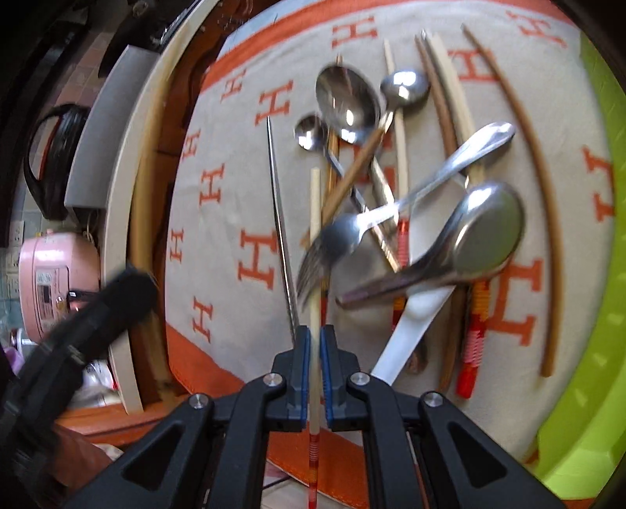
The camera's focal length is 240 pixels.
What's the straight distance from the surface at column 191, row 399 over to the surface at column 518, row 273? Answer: 15.0 cm
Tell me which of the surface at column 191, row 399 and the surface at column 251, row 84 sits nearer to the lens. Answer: the surface at column 191, row 399
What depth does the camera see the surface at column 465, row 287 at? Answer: 10.1 cm
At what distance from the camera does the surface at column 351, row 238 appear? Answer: 11.0 cm
